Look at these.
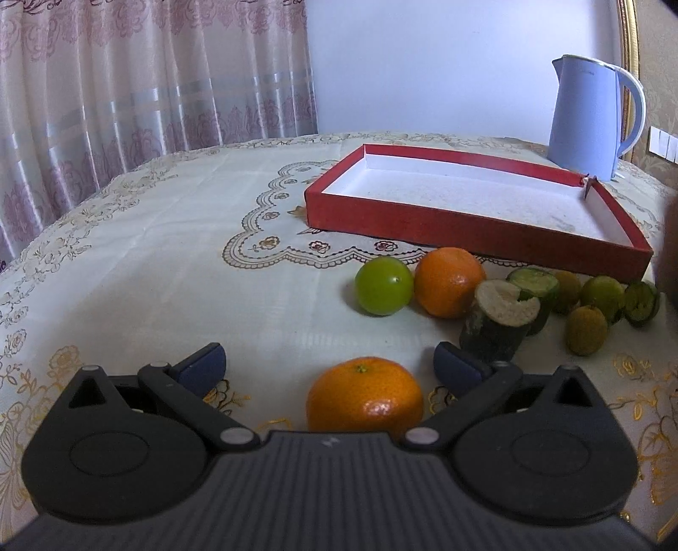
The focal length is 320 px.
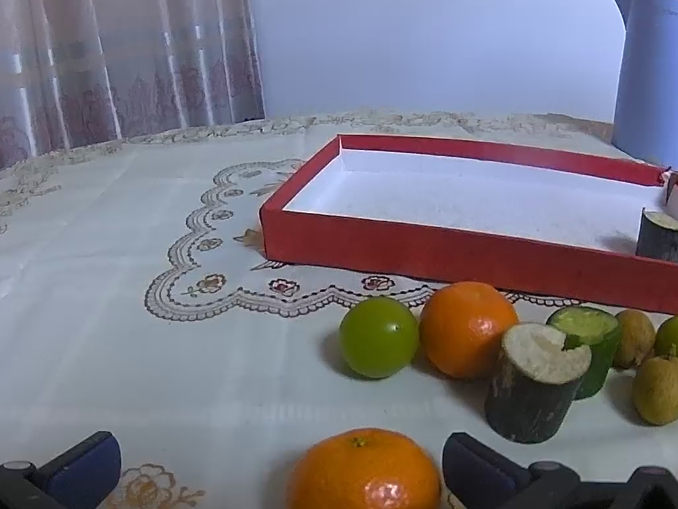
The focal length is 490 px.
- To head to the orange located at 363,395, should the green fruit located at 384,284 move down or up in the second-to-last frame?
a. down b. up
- a. down
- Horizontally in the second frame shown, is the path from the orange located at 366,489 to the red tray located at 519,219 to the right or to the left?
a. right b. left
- a. right
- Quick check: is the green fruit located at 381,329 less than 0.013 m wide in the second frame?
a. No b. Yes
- a. No
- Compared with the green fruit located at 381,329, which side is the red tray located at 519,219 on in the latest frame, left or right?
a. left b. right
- b. right
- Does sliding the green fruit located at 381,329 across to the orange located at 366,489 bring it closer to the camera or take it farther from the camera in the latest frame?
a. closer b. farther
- a. closer
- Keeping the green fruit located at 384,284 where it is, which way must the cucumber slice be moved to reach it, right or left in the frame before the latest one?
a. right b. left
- b. left
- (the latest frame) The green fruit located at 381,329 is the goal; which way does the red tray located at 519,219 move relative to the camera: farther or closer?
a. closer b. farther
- a. closer
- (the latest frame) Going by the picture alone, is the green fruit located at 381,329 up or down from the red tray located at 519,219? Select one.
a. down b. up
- a. down
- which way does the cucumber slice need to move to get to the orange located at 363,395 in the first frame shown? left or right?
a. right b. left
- b. left
